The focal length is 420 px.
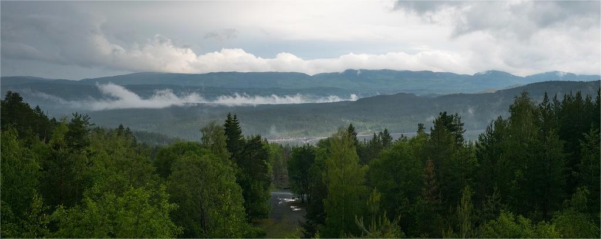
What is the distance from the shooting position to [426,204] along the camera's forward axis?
122ft

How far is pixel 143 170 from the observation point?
46.9m

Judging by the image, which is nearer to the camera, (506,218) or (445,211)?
(506,218)

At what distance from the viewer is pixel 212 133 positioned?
56.4 metres

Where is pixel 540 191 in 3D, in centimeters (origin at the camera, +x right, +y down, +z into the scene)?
(2081, 620, 3606)

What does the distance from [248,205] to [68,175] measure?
2989 cm

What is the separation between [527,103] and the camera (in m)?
54.5

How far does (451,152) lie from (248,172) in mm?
29078

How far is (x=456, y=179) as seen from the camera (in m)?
40.8

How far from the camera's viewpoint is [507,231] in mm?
27203

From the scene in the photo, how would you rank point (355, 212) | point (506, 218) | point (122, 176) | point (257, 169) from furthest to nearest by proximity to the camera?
point (257, 169) > point (355, 212) > point (122, 176) > point (506, 218)

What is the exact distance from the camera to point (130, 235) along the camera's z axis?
2386 centimetres

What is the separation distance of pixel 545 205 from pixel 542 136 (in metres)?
6.58

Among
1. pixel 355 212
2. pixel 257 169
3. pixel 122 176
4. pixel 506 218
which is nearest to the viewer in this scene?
pixel 506 218

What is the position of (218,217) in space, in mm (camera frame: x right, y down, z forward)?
(-6590, 7890, 33531)

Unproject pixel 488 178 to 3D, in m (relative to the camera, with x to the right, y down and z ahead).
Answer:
(17.89, 5.58, 39.62)

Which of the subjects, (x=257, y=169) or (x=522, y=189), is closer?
(x=522, y=189)

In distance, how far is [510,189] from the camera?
1507 inches

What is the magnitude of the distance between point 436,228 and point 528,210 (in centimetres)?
1012

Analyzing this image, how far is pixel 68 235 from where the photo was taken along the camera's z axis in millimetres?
24297

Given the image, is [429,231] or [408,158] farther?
[408,158]

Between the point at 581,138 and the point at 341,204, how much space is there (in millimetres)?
25939

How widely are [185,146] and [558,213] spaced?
1841 inches
